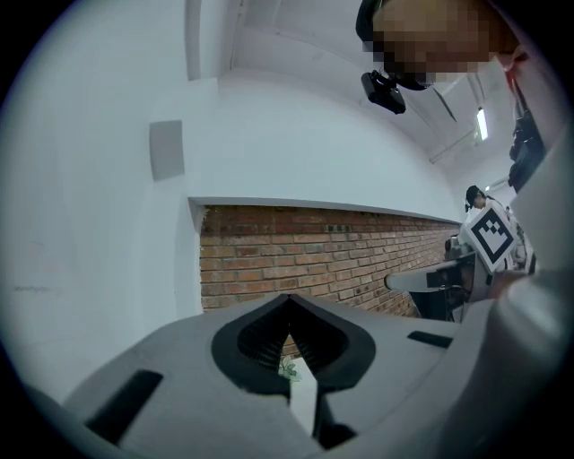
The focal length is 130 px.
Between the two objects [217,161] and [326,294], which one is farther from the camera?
[326,294]

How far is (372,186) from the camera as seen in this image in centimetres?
82.7

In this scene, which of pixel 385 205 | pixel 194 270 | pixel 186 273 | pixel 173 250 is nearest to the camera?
pixel 173 250

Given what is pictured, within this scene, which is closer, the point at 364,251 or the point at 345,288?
the point at 345,288

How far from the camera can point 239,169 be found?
0.571m

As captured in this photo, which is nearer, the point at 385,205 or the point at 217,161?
the point at 217,161

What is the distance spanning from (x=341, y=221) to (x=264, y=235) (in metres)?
0.509

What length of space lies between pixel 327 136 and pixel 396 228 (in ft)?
3.180

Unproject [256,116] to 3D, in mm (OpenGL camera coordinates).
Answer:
(-200, 715, -691)

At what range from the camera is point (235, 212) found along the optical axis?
2.227 ft

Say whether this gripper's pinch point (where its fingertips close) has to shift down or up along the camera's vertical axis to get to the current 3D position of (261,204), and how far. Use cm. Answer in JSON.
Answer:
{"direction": "up", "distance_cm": 17.2}

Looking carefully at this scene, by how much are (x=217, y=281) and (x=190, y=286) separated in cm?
12.7

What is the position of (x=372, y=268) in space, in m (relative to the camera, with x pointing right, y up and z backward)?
(0.597, -0.282, -0.828)

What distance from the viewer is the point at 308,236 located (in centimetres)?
76.0

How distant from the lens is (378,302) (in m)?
0.772

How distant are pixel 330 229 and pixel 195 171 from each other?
787mm

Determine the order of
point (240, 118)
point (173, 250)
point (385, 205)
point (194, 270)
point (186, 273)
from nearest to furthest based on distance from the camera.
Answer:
point (173, 250), point (186, 273), point (194, 270), point (240, 118), point (385, 205)

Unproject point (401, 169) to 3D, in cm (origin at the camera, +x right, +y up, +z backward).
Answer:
(118.1, 61.0, -107.7)

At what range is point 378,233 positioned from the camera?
92.4cm

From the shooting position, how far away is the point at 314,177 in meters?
0.688

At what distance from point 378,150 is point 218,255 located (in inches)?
60.37

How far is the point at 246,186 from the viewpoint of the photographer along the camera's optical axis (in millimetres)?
564

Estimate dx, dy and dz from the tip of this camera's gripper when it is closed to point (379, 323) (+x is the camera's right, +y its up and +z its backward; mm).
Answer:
(43, 1, 54)

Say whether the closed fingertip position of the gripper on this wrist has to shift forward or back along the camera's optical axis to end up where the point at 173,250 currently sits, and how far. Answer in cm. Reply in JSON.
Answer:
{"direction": "forward", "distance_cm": 26.8}

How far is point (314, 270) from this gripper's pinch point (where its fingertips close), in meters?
0.647

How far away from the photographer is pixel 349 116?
1.051 meters

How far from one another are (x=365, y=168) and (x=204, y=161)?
40.17 inches
